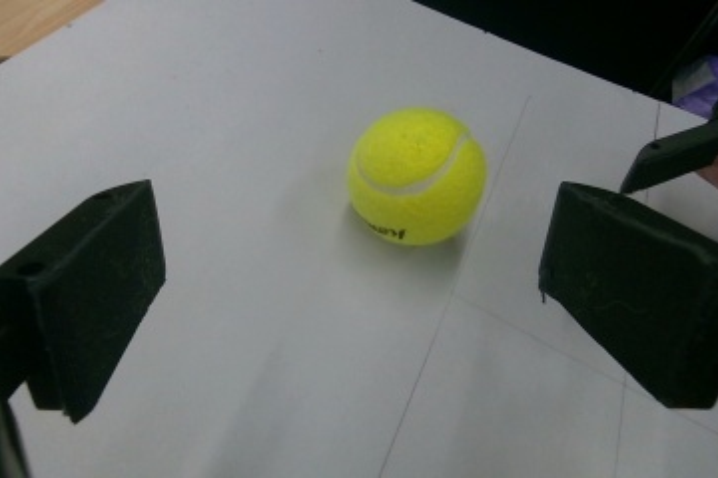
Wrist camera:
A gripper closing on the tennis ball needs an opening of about 6.3cm.
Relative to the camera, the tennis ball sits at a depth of 18.4cm.
